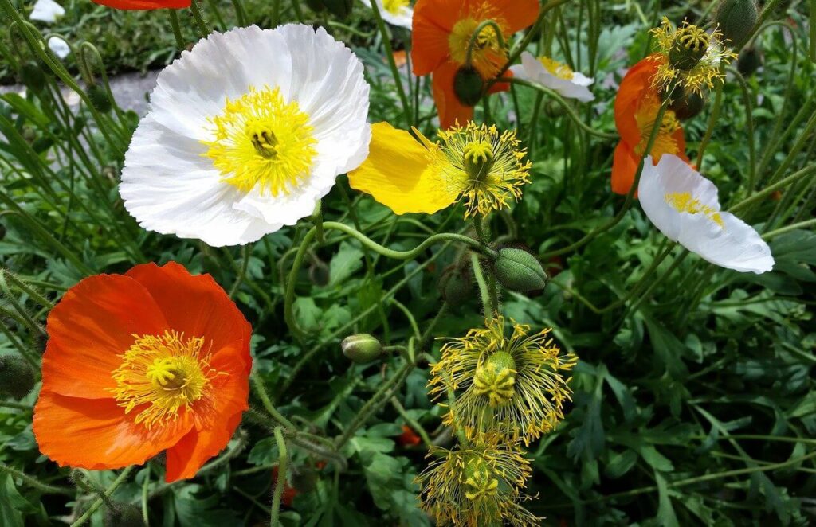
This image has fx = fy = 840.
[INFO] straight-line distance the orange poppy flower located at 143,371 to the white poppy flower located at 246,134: 3 in
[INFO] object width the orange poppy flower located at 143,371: 3 in
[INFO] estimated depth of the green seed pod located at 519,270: 10 in
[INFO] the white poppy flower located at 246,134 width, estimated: 4 in
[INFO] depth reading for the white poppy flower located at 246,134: 11 in
